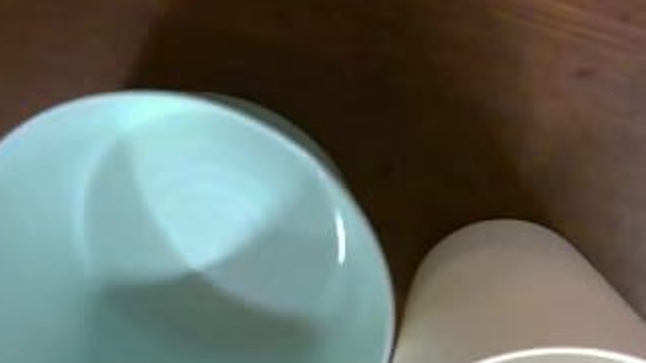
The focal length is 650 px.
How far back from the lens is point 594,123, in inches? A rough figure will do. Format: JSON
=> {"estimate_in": 8}
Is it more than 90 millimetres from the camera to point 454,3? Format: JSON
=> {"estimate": true}
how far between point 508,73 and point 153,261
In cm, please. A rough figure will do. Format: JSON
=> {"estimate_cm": 13}
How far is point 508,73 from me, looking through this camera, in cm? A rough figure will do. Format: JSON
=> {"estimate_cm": 19}
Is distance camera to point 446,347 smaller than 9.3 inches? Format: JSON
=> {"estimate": true}
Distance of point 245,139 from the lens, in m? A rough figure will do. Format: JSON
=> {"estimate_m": 0.20}
